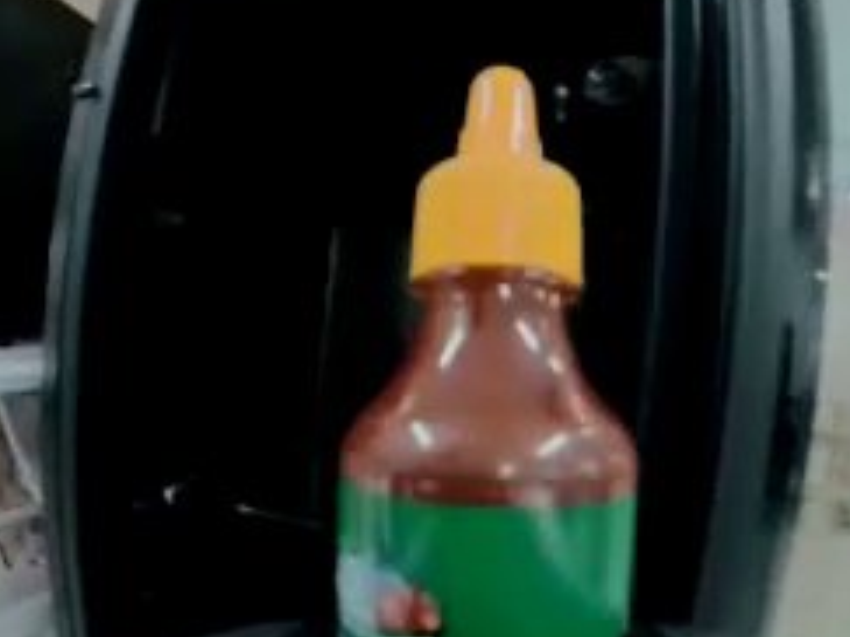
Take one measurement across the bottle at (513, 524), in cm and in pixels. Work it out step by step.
True span ≈ 4.7 cm
Edge pixels: (342, 519), (632, 529)
Apparent span = √((632 - 342)² + (529 - 519)²) = 290 px
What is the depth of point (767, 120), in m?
0.14
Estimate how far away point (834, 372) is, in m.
0.56
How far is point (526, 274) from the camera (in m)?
0.09
